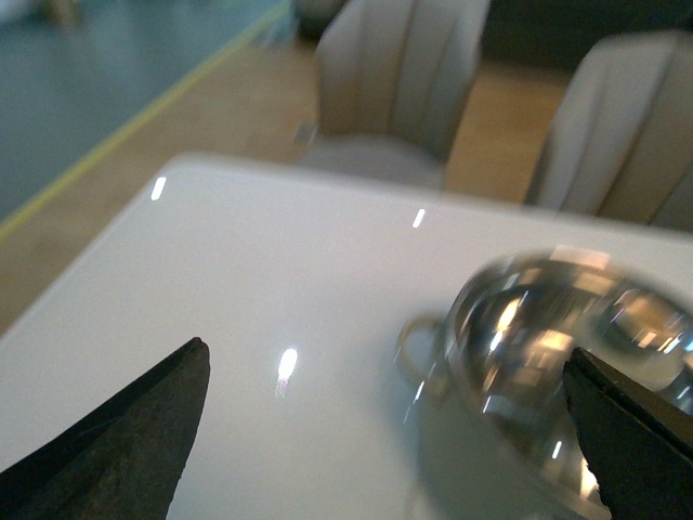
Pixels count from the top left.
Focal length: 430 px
(1) Is the surface at (389,475) at a shallower depth than the surface at (102,327)?
A. No B. Yes
Solution: B
(2) Is the surface at (123,246) at a shallower depth than the surface at (389,482)?
A. Yes B. No
Solution: B
(3) Is the surface at (460,421) at a shallower depth than the surface at (544,297)?
A. Yes B. No
Solution: A
(4) How far from the camera would you say the surface at (676,439) is?
A. 13.4 cm B. 3.8 cm C. 7.1 cm
Solution: C
